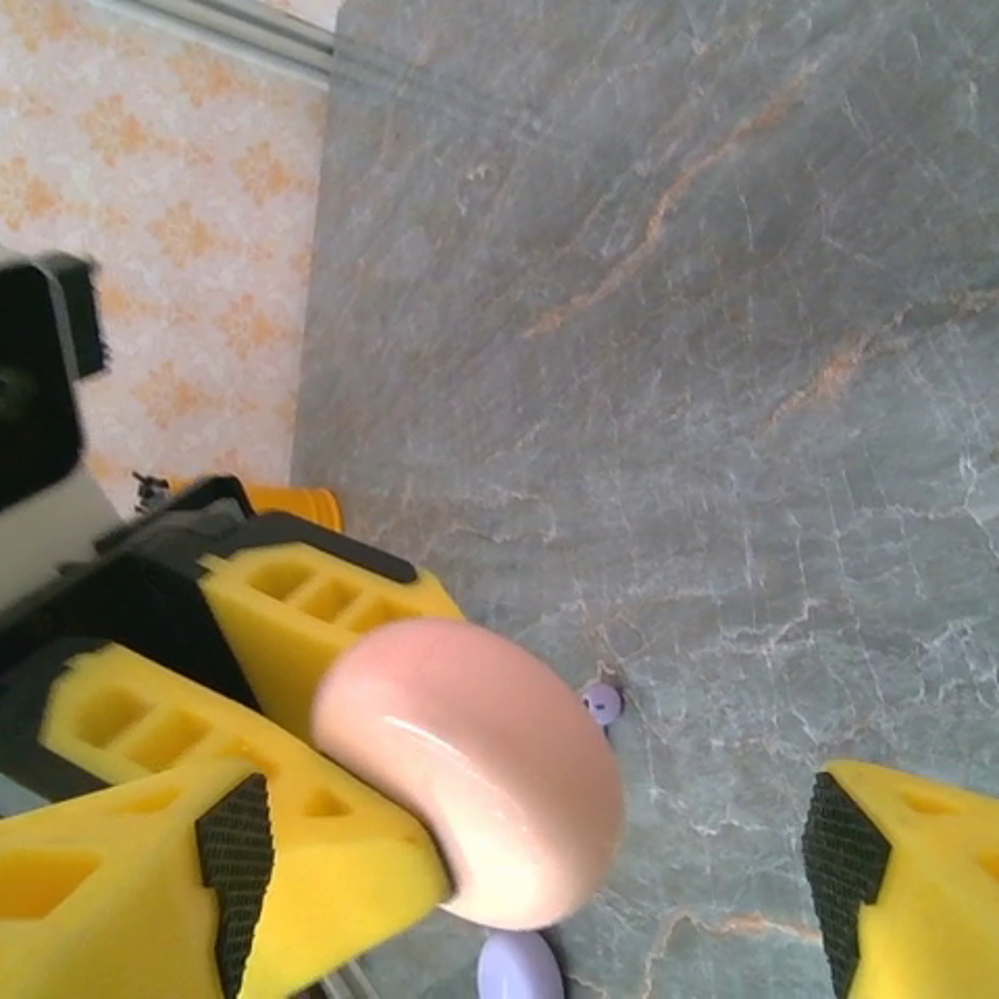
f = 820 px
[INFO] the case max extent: 1.8 in.
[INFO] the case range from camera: 4.0 in.
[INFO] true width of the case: 1.0 in.
